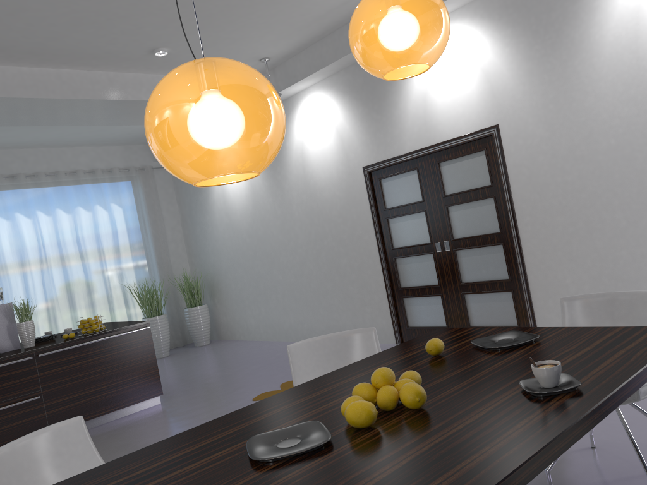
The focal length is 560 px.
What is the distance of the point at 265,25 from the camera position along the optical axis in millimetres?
5493

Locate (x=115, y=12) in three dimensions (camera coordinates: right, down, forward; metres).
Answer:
(-1.72, -1.90, 4.63)

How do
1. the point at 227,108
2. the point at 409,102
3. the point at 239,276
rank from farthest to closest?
the point at 239,276, the point at 409,102, the point at 227,108

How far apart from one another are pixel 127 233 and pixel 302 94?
158 inches

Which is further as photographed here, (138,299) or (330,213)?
(138,299)

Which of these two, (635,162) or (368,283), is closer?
(635,162)

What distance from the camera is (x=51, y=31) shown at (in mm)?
4752

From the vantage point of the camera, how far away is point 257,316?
847 cm

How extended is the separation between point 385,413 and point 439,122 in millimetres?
4326

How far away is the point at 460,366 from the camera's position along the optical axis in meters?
2.03

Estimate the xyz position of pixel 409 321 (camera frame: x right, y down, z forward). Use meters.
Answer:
(0.96, 0.88, 6.26)

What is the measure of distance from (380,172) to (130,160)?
16.5 ft

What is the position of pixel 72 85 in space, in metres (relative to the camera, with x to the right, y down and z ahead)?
(-2.53, -1.59, 5.66)

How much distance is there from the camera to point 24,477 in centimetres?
206

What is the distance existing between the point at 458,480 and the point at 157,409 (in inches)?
192

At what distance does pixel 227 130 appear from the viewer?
4.23 ft

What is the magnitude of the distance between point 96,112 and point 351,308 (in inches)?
146

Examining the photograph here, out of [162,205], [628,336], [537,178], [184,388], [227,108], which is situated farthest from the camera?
[162,205]

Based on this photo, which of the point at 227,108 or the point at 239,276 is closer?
the point at 227,108

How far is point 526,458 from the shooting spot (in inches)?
47.5

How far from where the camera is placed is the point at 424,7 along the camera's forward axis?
1821 millimetres

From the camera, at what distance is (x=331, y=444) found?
4.95ft

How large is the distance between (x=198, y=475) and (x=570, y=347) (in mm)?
1354
